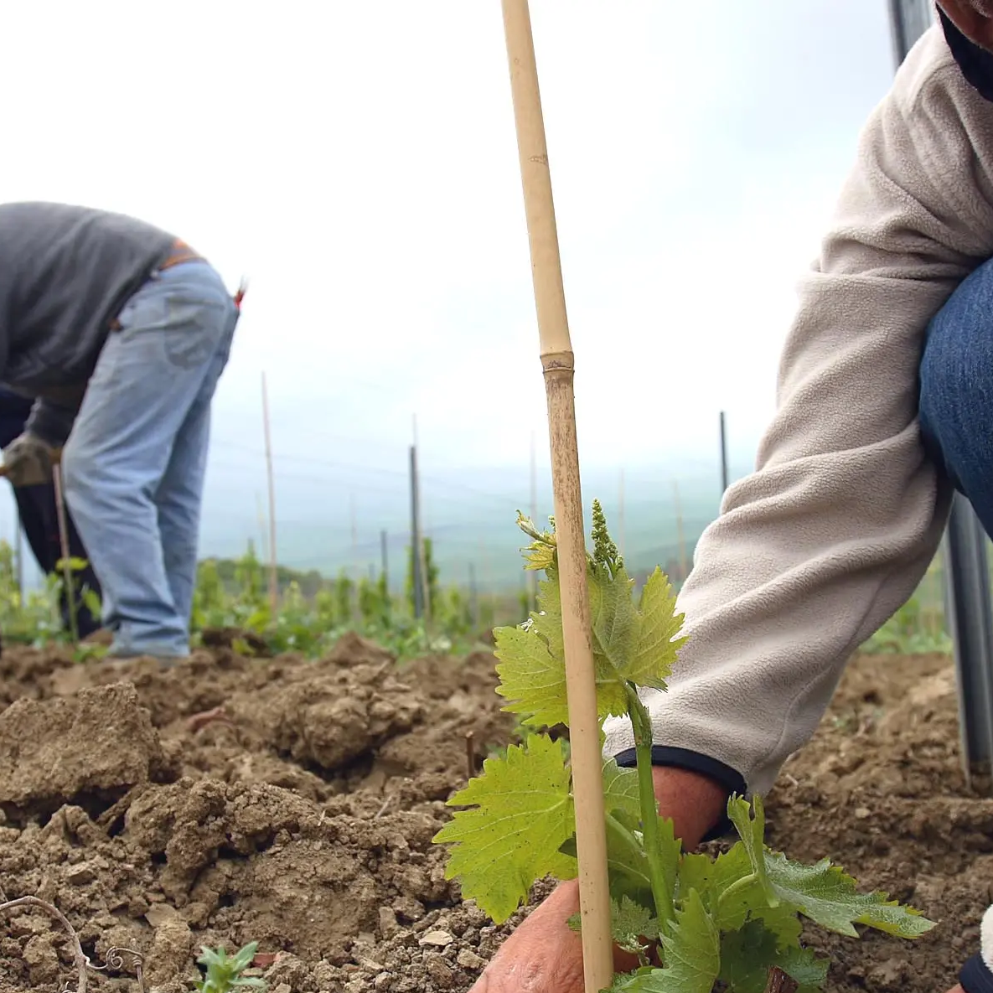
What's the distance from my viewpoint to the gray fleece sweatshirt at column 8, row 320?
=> 3.46 m
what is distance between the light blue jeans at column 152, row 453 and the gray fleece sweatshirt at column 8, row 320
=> 0.47 m
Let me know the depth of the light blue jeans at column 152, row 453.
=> 3.46 m
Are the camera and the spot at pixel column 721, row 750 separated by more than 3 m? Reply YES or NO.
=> NO
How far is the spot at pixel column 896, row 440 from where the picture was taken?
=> 1.47 m
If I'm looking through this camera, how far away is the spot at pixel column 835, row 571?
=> 1.42 m
